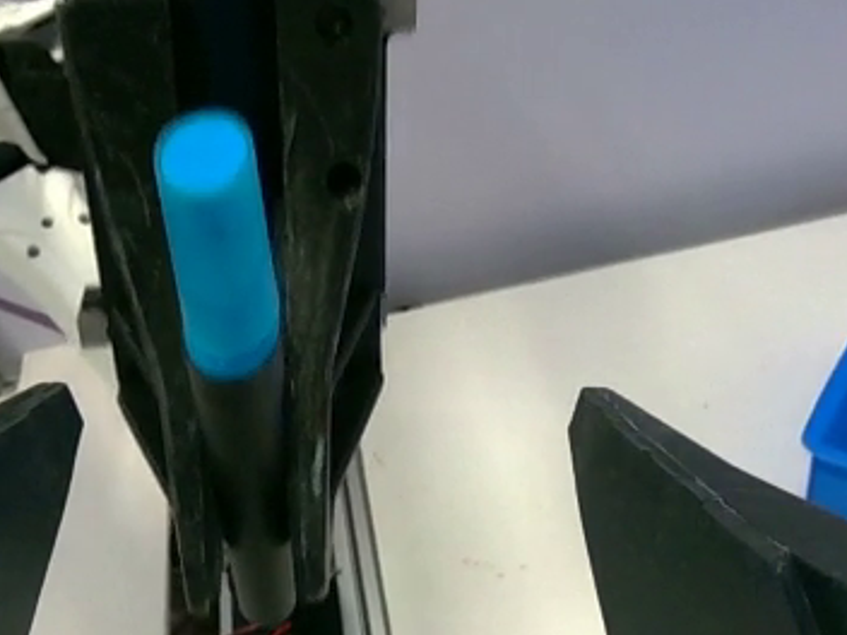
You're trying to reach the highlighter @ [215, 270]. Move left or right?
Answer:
Left, no doubt.
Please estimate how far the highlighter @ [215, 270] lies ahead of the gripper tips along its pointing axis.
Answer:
Estimated 1.1 centimetres.
